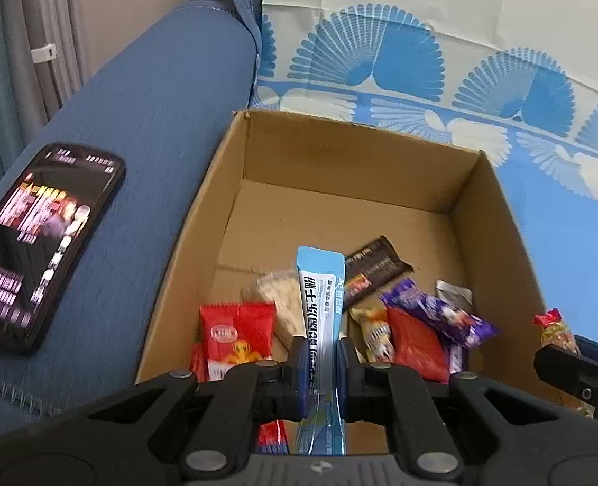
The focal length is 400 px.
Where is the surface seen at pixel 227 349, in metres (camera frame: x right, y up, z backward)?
(-0.059, -0.087, -0.311)

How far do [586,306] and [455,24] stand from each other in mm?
503

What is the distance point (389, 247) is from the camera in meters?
0.413

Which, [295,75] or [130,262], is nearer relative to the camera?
[130,262]

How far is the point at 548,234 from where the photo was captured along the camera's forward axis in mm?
519

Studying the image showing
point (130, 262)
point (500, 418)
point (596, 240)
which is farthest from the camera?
point (596, 240)

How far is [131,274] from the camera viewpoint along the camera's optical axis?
0.242 meters

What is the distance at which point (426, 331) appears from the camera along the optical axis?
1.129 ft

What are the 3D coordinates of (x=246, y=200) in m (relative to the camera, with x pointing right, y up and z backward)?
(-0.061, 0.049, -0.452)

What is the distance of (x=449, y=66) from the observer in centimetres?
61.2

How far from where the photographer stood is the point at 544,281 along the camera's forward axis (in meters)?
0.458

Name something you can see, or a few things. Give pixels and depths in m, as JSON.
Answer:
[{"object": "light blue stick sachet", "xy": [316, 310], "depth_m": 0.163}, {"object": "dark bar", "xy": [377, 263], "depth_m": 0.395}, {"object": "open cardboard box", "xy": [472, 183], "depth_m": 0.425}, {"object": "lit phone", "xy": [33, 241], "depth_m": 0.206}, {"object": "red packet", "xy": [237, 334], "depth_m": 0.320}]

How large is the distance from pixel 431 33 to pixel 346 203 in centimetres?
37.0

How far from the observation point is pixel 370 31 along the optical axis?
23.00 inches

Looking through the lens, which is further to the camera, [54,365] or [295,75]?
[295,75]

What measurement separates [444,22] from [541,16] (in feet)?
0.645

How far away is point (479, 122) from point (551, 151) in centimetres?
17.2

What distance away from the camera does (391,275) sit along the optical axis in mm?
389
